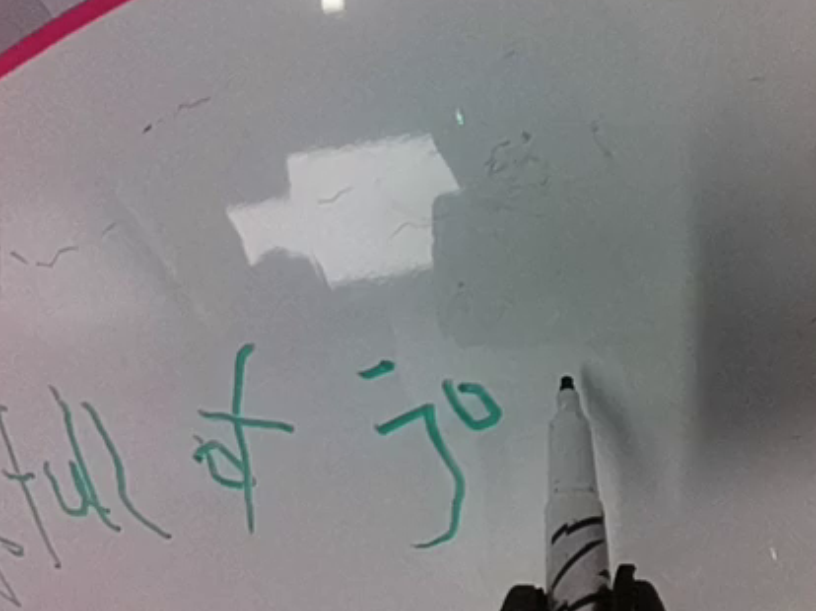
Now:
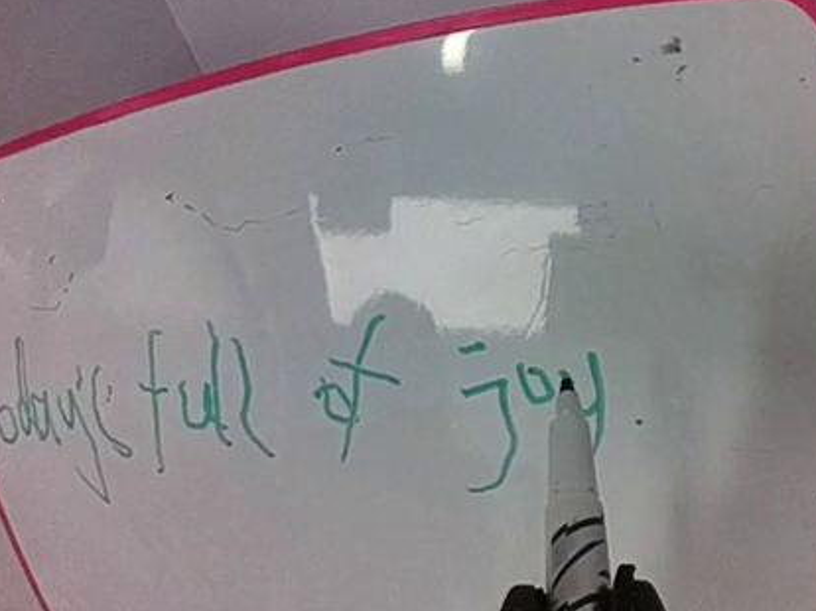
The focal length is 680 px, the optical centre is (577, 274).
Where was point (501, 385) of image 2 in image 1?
[426, 412]
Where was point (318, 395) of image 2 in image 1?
[198, 458]
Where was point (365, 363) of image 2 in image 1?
[244, 411]
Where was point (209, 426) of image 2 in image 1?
[90, 511]
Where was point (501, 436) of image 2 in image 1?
[441, 476]
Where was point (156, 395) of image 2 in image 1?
[24, 482]
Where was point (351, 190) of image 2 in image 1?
[175, 181]
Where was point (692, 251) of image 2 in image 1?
[664, 185]
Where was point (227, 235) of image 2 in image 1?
[46, 273]
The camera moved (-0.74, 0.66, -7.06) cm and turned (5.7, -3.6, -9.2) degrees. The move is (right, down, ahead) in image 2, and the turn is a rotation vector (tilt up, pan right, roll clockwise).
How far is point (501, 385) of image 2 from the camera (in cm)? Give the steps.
Match in image 1: (426, 412)
Lens distortion: small
With the camera's turn undone = (426, 412) rotated by (-5.7, 3.6, 9.2) degrees = (441, 458)
Parallax in y = 458 - 385 = 73 px
Pixels from centre = 458 - 274 = 184 px
Depth = (focal length × move down - pixels from centre × move ahead) / parallax = (680 × 0.66 - 184 × (-7.06)) / 73 = (448.8 - (-1299.04)) / 73 = 1747.84 / 73 = 23.9 cm
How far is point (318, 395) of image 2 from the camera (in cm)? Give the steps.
Match in image 1: (198, 458)
Lens distortion: too large to triangulate
Depth by eye ≈ 24.0 cm
